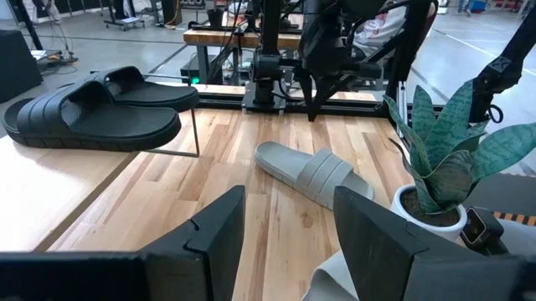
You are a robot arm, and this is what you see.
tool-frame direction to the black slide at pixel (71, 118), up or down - Down
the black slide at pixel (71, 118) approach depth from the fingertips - 10.5 in
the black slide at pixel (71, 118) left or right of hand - Left
